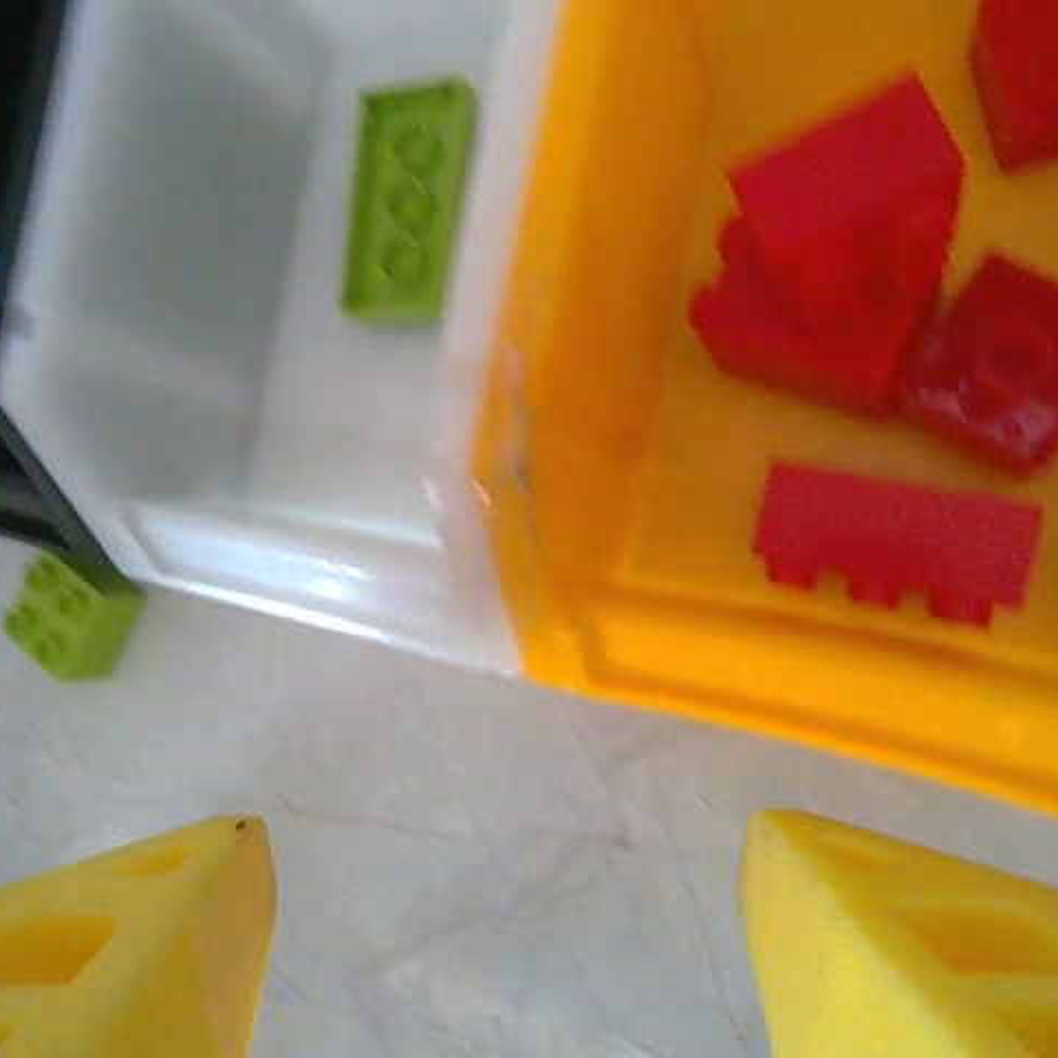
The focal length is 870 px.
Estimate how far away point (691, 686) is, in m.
0.169
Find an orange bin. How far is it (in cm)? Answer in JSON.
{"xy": [624, 457], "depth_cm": 19.5}
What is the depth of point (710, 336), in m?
0.180
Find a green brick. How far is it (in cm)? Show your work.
Position in the image: (415, 131)
Endpoints: (397, 321), (420, 86)
Span in pixels = sqrt((420 - 397)^2 + (321 - 86)^2) = 236 px
True span ≈ 6.5 cm
Distance = focal length * true span / span in pixels = 870 * 6.5 / 236 = 24.0 cm
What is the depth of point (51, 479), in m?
0.214
